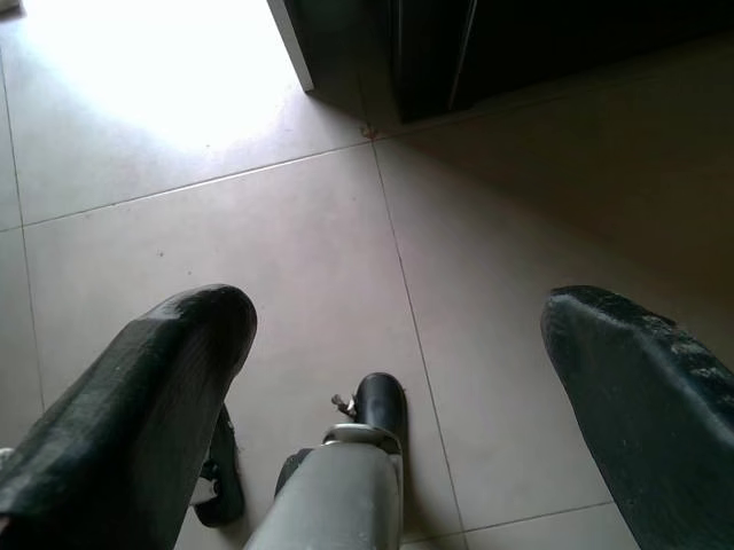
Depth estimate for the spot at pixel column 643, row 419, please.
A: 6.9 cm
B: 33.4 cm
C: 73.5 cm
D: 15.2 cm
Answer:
A
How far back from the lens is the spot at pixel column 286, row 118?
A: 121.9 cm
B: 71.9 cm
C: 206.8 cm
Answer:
B
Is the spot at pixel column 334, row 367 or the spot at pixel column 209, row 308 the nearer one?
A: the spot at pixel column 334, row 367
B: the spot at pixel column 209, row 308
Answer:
B
